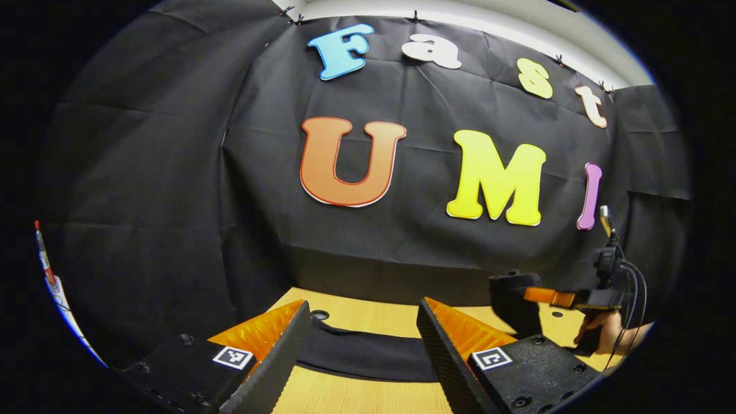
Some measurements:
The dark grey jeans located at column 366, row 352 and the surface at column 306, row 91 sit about 0.846 meters from each other.
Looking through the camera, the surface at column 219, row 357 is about 0.051 meters away.
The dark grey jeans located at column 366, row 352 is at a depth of 0.368 meters.
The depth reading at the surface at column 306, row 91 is 0.626 meters.
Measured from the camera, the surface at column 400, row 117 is 0.606 meters away.
